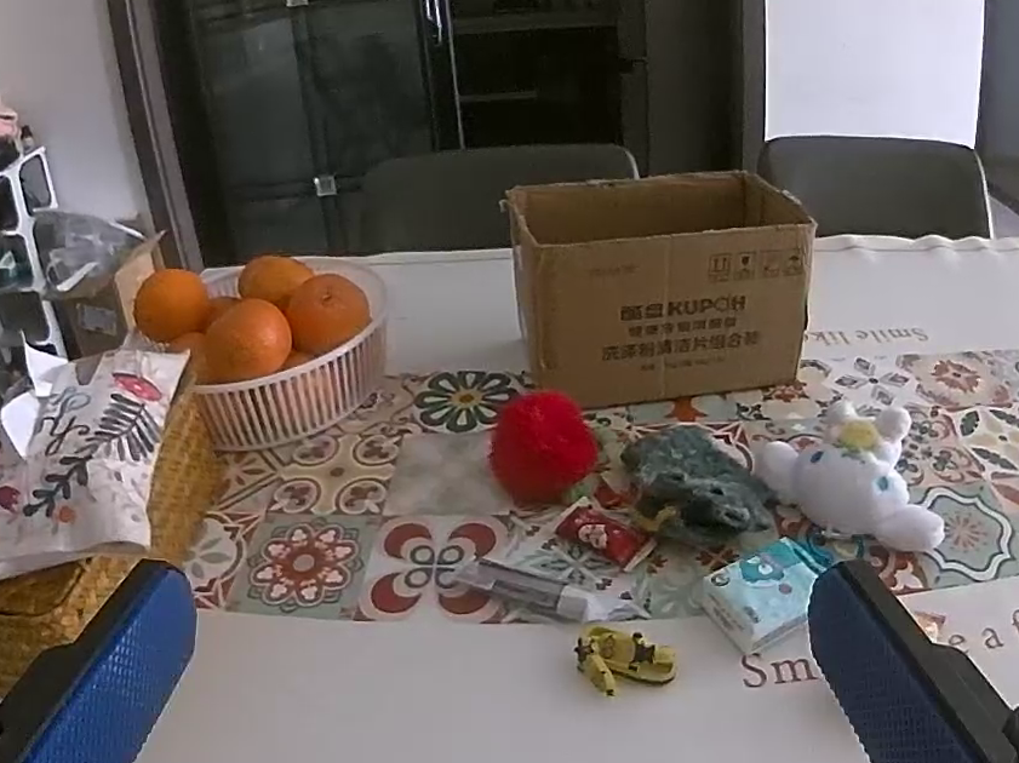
1. Looking at the picture, what's the actual width of the red plush near <541, 441>?
A: 7.4cm
B: 2.2cm
C: 4.0cm
D: 13.6cm
A
2. Estimate the distance that separates the red plush near <541, 441> and the cardboard box near <654, 288>.
A: 37.1cm
B: 9.7cm
C: 23.8cm
D: 15.2cm
D
